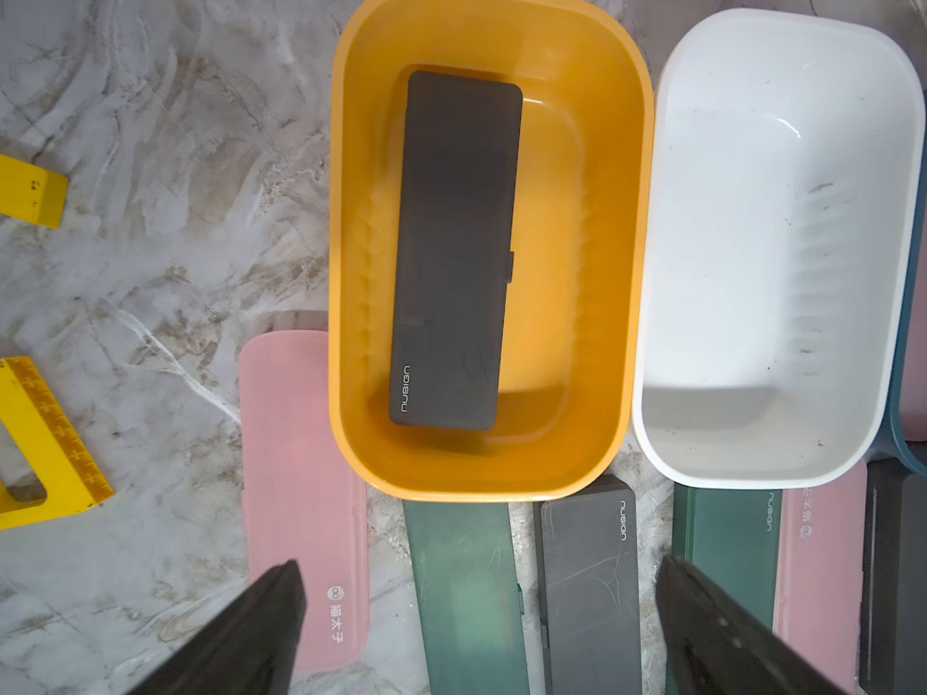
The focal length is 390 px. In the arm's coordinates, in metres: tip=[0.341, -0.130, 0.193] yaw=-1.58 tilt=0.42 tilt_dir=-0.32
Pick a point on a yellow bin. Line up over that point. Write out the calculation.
Yellow bin: pixel (345, 300)
Going straight down, the gripper lands at: (449, 429)
Error right in the picture ~ -0.055 m
Error up in the picture ~ 0.072 m
Picture right, in the arm's axes = (cos(yaw), sin(yaw)) = (cos(-1.58), sin(-1.58)) = (-0.009, -1.000)
Picture up, in the arm's axes = (-sin(yaw), cos(yaw)) = (1.000, -0.009)
Move = error right * picture right + error up * picture up = -0.055 * (-0.009, -1.000) + 0.072 * (1.000, -0.009) = (0.072, 0.054) m
Target = tip + move = (0.341, -0.130) + (0.072, 0.054) = (0.413, -0.076) m
Length of the move = sqrt(0.072**2 + 0.054**2) = 0.090 m
Lined up already (within 0.02 m)? 0.090 >= 0.02, so no
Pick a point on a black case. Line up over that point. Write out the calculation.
Black case: pixel (450, 252)
Going straight down, the gripper lands at: (449, 429)
Error right in the picture ~ 0.001 m
Error up in the picture ~ 0.101 m
Picture right, in the arm's axes = (cos(yaw), sin(yaw)) = (cos(-1.58), sin(-1.58)) = (-0.009, -1.000)
Picture up, in the arm's axes = (-sin(yaw), cos(yaw)) = (1.000, -0.009)
Move = error right * picture right + error up * picture up = 0.001 * (-0.009, -1.000) + 0.101 * (1.000, -0.009) = (0.101, -0.002) m
Target = tip + move = (0.341, -0.130) + (0.101, -0.002) = (0.442, -0.132) m
Length of the move = sqrt(0.101**2 + (-0.002)**2) = 0.101 m
Lined up already (within 0.02 m)? 0.101 >= 0.02, so no
